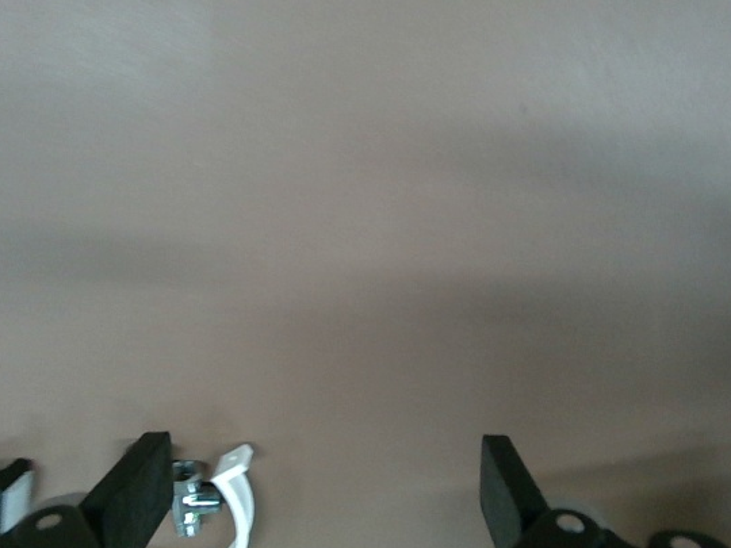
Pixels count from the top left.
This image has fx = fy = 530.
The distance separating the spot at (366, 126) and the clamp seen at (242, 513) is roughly 293 mm.
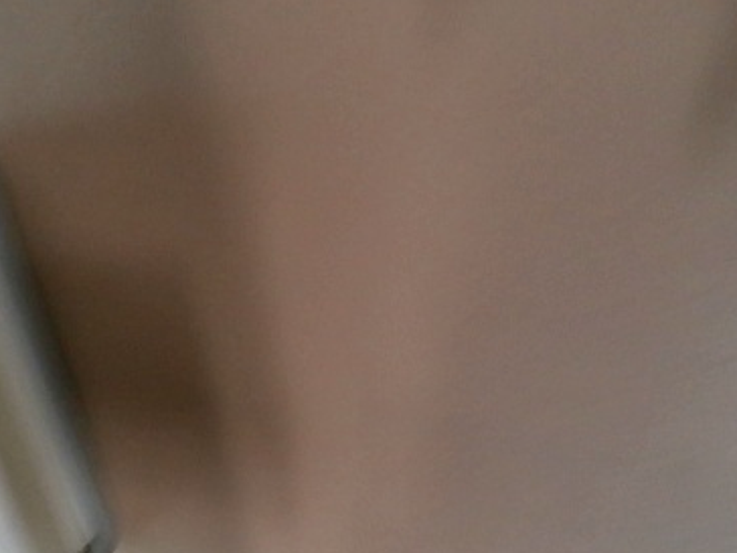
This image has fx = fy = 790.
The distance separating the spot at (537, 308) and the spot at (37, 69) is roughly 267 mm.
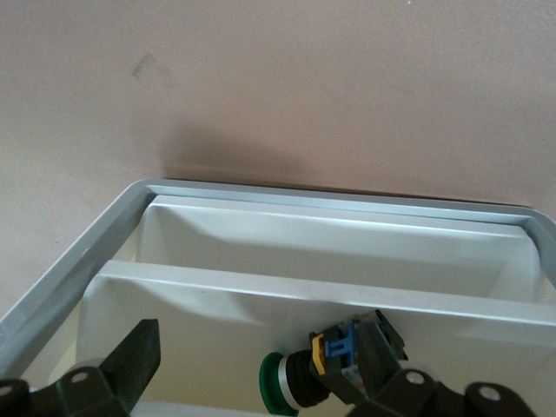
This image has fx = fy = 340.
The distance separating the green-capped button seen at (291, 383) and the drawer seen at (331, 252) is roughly 91 mm.
